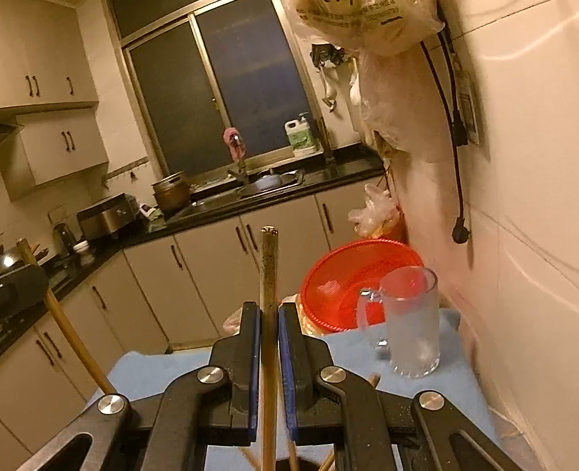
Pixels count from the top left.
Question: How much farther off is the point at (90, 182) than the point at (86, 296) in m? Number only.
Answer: 0.78

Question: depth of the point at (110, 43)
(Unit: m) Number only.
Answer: 1.67

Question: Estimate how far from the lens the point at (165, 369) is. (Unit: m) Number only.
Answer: 0.58

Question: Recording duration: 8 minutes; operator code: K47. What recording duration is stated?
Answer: 8 minutes

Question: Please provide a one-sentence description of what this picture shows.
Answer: The picture shows a kitchen with pale cabinets and a dark countertop, with black gripper parts and wooden sticks in the foreground.

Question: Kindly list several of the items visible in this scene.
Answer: Red basin, clear pitcher, sink, plastic bags, soap bottle

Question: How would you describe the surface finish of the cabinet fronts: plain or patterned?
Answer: Plain

